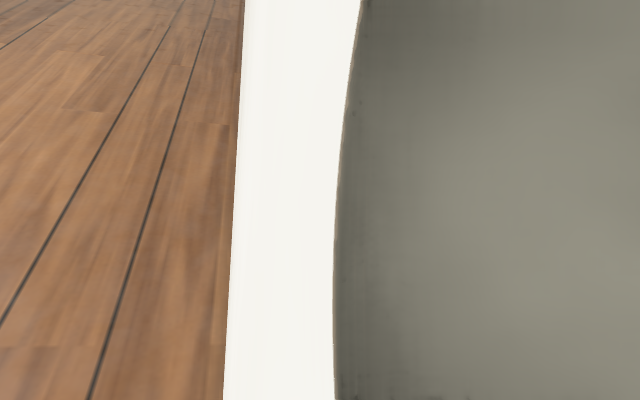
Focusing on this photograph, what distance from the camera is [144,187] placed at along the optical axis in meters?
0.782

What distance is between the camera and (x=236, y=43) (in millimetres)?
1570

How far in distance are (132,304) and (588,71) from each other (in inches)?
23.72

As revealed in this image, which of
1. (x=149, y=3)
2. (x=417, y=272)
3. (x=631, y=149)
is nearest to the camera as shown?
(x=631, y=149)

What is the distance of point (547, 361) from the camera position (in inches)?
4.29

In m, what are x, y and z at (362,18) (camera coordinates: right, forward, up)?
(0.031, 0.298, 0.132)

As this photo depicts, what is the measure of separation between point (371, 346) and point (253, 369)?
189mm

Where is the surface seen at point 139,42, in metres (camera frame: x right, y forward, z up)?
(-0.615, 1.393, 0.537)

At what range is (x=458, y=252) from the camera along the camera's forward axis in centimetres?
15.5

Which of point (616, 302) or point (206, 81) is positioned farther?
point (206, 81)

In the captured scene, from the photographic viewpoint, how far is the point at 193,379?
0.504 metres

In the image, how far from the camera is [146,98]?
3.529 feet

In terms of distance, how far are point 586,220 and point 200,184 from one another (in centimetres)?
78.4

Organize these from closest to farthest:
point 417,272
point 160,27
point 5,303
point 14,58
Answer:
point 417,272 → point 5,303 → point 14,58 → point 160,27

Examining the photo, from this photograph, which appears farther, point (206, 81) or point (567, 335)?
point (206, 81)

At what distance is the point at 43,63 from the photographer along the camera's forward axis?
3.714 ft

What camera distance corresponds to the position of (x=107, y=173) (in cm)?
79.6

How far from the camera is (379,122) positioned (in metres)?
0.249

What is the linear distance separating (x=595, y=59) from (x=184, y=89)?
1.186 metres

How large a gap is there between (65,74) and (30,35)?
1.065 ft

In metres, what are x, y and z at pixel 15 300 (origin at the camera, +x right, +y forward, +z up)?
(-0.407, 0.546, -0.134)

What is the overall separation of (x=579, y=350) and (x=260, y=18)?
0.122 metres
